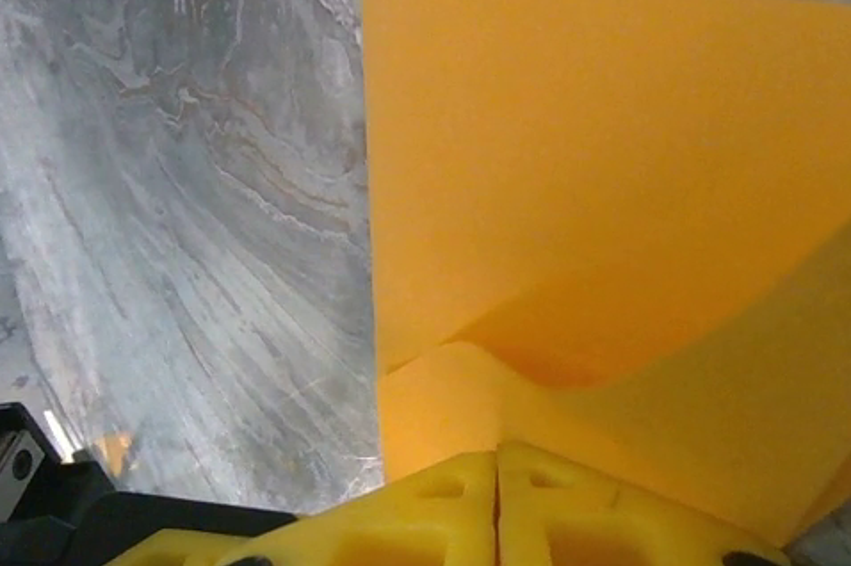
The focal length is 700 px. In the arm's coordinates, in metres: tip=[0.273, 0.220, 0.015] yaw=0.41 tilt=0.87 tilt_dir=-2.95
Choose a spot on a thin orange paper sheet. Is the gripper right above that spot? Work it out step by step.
Thin orange paper sheet: at (688, 221)
Going straight down, the gripper lands at: (517, 471)
Error right in the image ≈ 0.026 m
Error up in the image ≈ 0.041 m
Image right, in the arm's axes = (cos(yaw), sin(yaw)) = (cos(0.41), sin(0.41)) = (0.917, 0.399)
Image up, in the arm's axes = (-sin(yaw), cos(yaw)) = (-0.399, 0.917)
Move = error right · image right + error up · image up = 0.026 · (0.917, 0.399) + 0.041 · (-0.399, 0.917) = (0.007, 0.048) m
Target = tip + move = (0.273, 0.220) + (0.007, 0.048) = (0.280, 0.268) m
Length of the move = √(0.007² + 0.048²) = 0.049 m
Lined up (within 0.02 m)? 0.049 ≥ 0.02, so no
